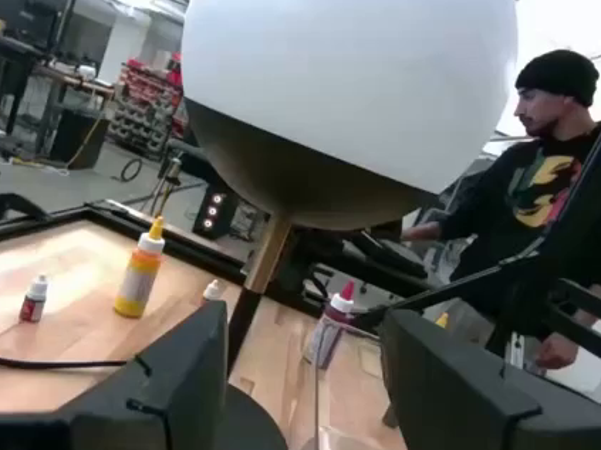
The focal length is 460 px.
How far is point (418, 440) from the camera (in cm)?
8.6
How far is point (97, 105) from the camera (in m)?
4.302
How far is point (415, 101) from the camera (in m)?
0.253
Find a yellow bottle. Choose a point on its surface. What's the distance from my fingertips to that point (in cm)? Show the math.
Where the fingertips would meet: at (309, 322), depth ≈ 11.0 cm
Yellow bottle: at (138, 273), depth ≈ 55.7 cm
Ahead = object depth - fingertip depth = 55.7 - 11.0 = 44.7 cm
Right of the fingertips ≈ -16.5 cm
Down from the fingertips ≈ 1.8 cm
Straight-line distance = sqrt(ahead^2 + right^2 + down^2) = sqrt(44.7^2 + (-16.5)^2 + 1.8^2) = 47.7 cm
